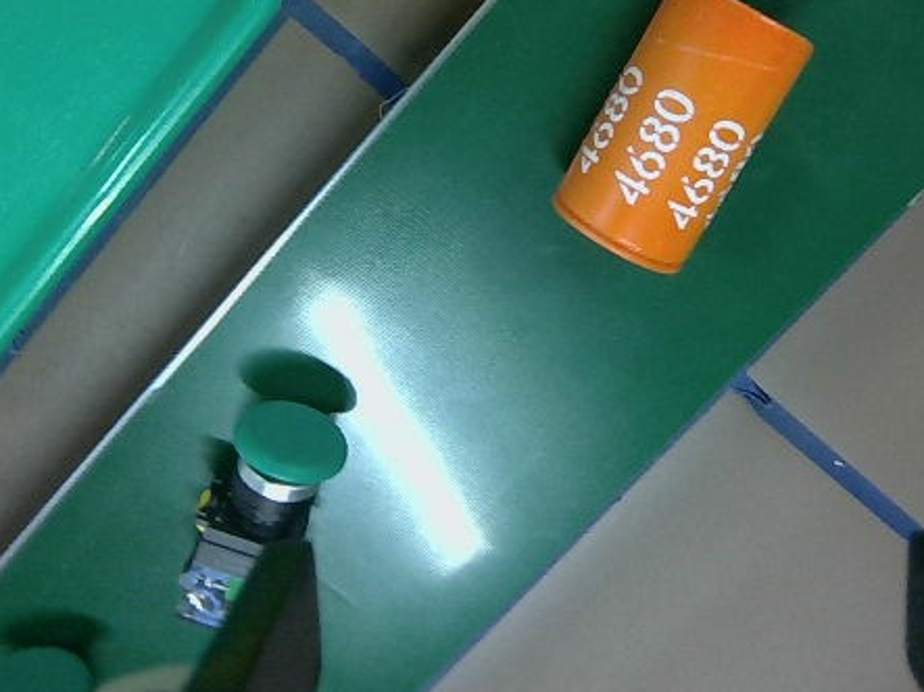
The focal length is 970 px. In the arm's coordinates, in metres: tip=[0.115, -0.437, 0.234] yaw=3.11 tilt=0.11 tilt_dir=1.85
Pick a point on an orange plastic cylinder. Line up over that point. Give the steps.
Orange plastic cylinder: pixel (708, 78)
Spot straight below the gripper: (551, 270)
Error right in the picture ≈ 0.044 m
Error up in the picture ≈ 0.066 m
Picture right, in the arm's axes = (cos(yaw), sin(yaw)) = (cos(3.11), sin(3.11)) = (-1.000, 0.032)
Picture up, in the arm's axes = (-sin(yaw), cos(yaw)) = (-0.032, -1.000)
Move = error right · picture right + error up · picture up = 0.044 · (-1.000, 0.032) + 0.066 · (-0.032, -1.000) = (-0.046, -0.065) m
Target = tip + move = (0.115, -0.437) + (-0.046, -0.065) = (0.069, -0.502) m
Length of the move = √((-0.046)² + (-0.065)²) = 0.080 m
Lined up before moving (within 0.02 m)? 0.080 ≥ 0.02, so no
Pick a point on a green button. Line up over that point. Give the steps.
Green button: pixel (290, 442)
Spot straight below the gripper: (551, 270)
Error right in the picture ≈ -0.090 m
Error up in the picture ≈ -0.055 m
Picture right, in the arm's axes = (cos(yaw), sin(yaw)) = (cos(3.11), sin(3.11)) = (-1.000, 0.032)
Picture up, in the arm's axes = (-sin(yaw), cos(yaw)) = (-0.032, -1.000)
Move = error right · picture right + error up · picture up = -0.090 · (-1.000, 0.032) + (-0.055) · (-0.032, -1.000) = (0.092, 0.052) m
Target = tip + move = (0.115, -0.437) + (0.092, 0.052) = (0.207, -0.385) m
Length of the move = √(0.092² + 0.052²) = 0.106 m
Lined up before moving (within 0.02 m)? 0.106 ≥ 0.02, so no
